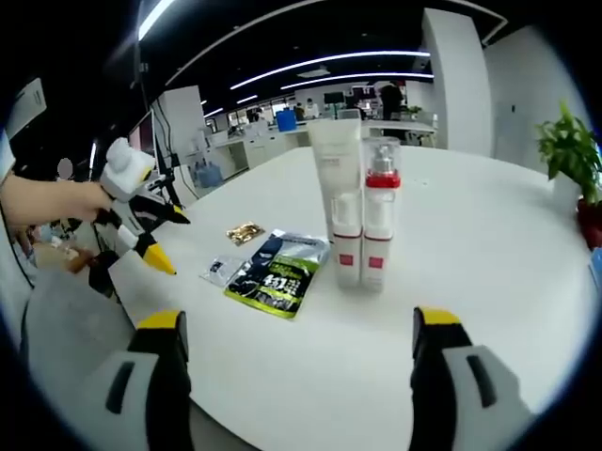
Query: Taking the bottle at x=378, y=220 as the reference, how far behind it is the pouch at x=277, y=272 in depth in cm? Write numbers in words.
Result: Ten centimetres.
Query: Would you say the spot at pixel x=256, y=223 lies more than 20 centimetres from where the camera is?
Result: Yes.
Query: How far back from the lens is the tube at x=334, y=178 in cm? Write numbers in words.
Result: Twenty-one centimetres.
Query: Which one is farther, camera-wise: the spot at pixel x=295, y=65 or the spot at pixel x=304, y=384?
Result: The spot at pixel x=295, y=65.
